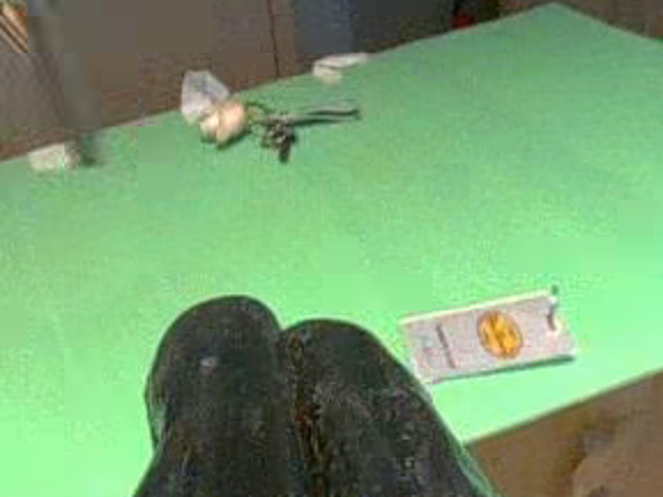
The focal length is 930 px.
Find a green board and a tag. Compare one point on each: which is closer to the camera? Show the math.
Green board: pixel (546, 148), depth ≈ 63.0 cm
Tag: pixel (516, 332), depth ≈ 48.2 cm
Comparison: 48.2 < 63.0
Closer: tag
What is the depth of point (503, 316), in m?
0.492
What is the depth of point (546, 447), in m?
0.470
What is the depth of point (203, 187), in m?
0.672
